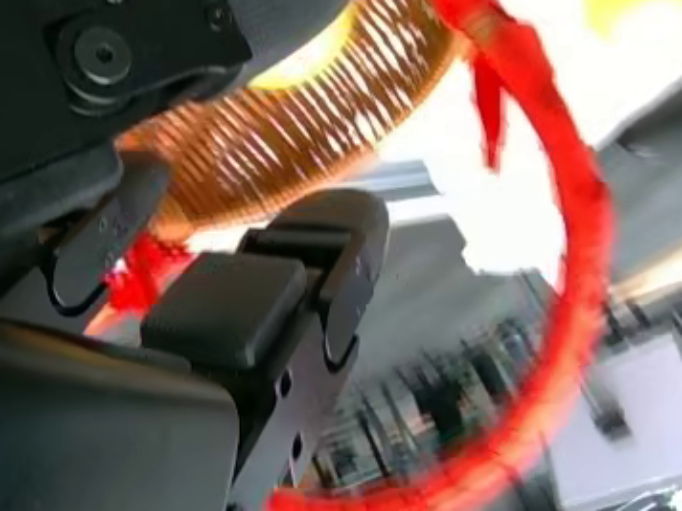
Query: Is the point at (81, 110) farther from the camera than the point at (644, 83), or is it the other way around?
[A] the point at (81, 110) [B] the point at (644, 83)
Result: B
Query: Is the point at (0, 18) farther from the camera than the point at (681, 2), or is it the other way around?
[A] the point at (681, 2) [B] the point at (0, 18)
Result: A
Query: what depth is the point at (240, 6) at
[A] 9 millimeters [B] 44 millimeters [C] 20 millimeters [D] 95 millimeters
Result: D
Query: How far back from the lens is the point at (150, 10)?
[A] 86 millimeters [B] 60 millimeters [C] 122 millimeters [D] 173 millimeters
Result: A
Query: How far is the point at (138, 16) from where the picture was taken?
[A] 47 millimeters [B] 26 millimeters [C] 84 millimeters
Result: C
